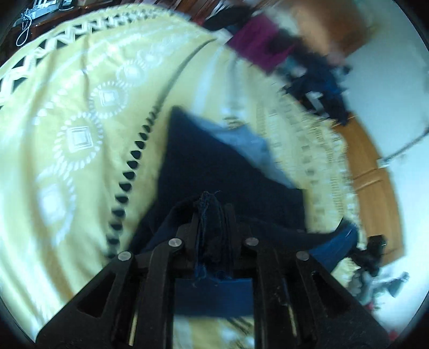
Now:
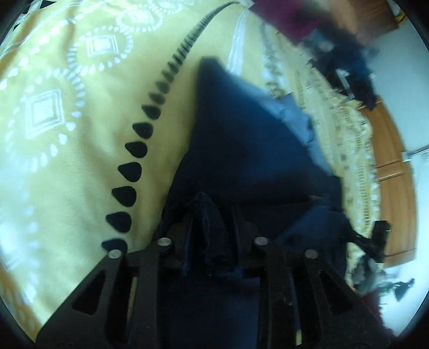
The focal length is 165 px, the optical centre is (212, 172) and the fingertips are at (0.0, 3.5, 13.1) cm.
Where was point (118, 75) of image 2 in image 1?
[120, 120]
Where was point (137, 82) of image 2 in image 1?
[132, 125]
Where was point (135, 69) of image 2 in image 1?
[129, 116]
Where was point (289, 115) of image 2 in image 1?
[240, 141]
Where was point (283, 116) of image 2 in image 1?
[233, 142]
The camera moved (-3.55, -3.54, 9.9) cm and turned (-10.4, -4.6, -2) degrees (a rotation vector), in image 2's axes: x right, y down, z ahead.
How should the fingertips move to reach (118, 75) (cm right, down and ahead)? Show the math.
In image 1: (120, 120)
Lens distortion: too large to triangulate
Depth by eye ≈ 11.3 cm
Right of the camera ≈ -8.6 cm
Down from the camera ≈ -8.8 cm
From the fingertips = (right, down, depth) - fingertips = (-8.6, -8.8, 11.3) - (0.0, 3.5, 13.1) = (-8.6, -12.3, -1.8) cm
Between the fingers? no
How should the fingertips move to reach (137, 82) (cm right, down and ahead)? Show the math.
In image 1: (132, 125)
Lens distortion: too large to triangulate
Depth by eye ≈ 12.5 cm
Right of the camera ≈ -6.8 cm
Down from the camera ≈ -8.3 cm
From the fingertips = (right, down, depth) - fingertips = (-6.8, -8.3, 12.5) - (0.0, 3.5, 13.1) = (-6.8, -11.8, -0.6) cm
Between the fingers? no
